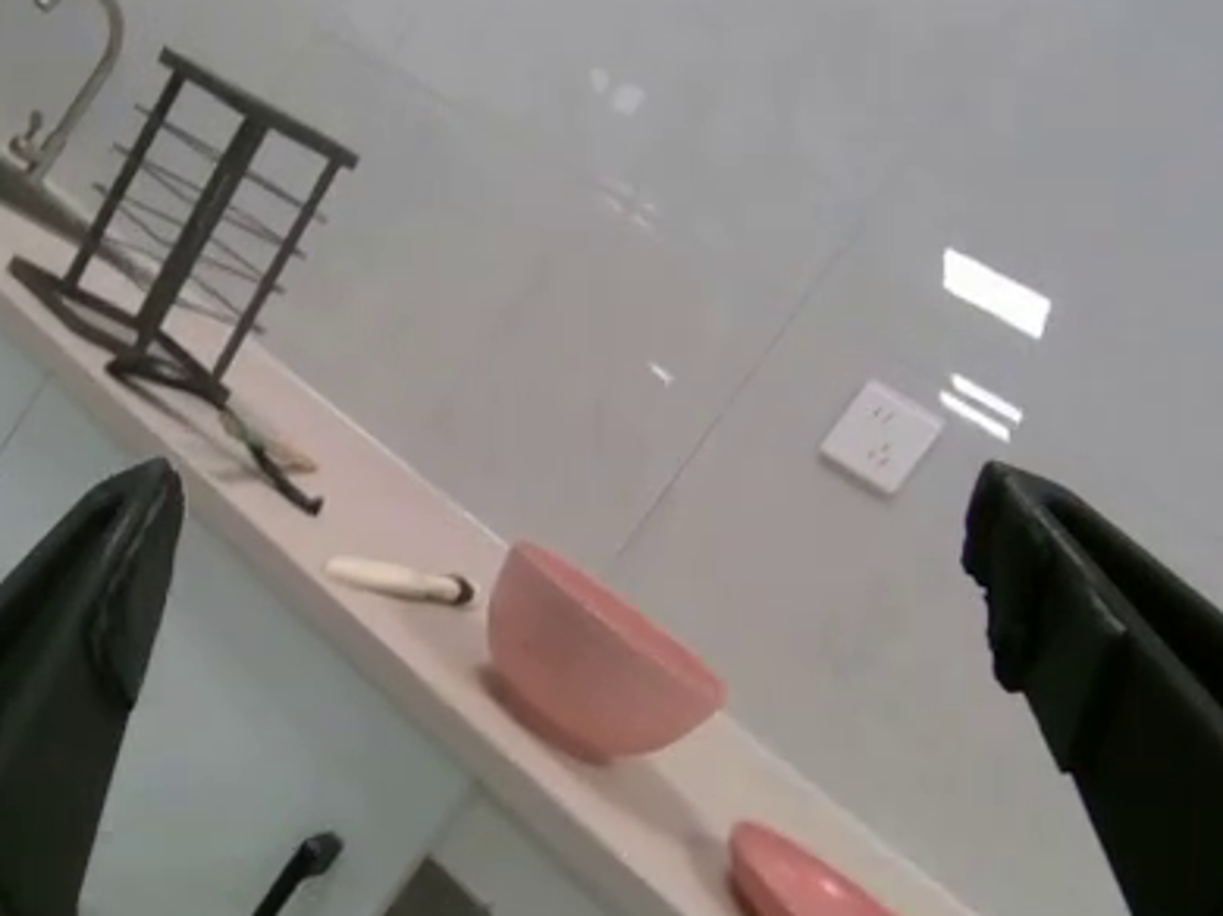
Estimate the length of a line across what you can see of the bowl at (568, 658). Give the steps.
Physical size ≈ 11.9 cm
Opposite edges: (491, 605), (679, 736)
Size in the image = √((679 − 491)² + (736 − 605)²) = 229 px
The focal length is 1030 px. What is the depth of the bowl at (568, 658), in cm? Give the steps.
Depth = focal length × physical size / size in the image = 1030 × 11.9 / 229 = 53.5 cm
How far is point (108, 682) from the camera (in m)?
0.099
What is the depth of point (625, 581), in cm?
109.8
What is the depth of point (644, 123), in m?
1.186
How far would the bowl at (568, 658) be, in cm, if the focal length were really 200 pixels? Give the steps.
Depth = focal length × physical size / size in the image = 200 × 11.9 / 229 = 10.4 cm
